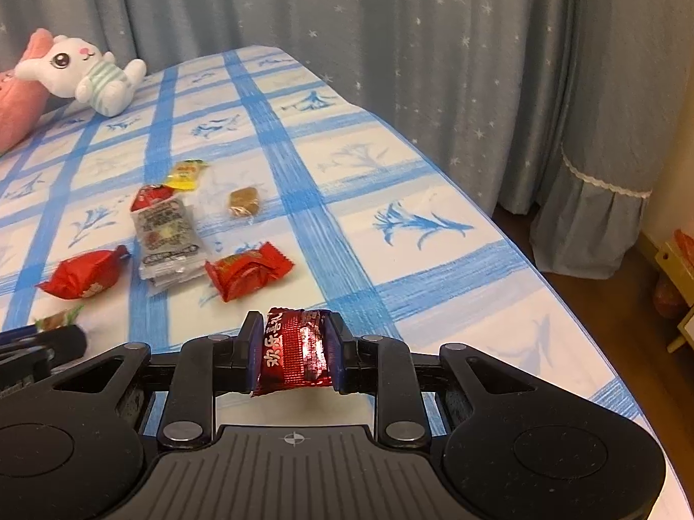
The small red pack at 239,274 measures 0.02 m across.
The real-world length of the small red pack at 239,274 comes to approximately 0.05 m.
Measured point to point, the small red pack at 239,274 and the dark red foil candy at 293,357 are 0.10 m apart.
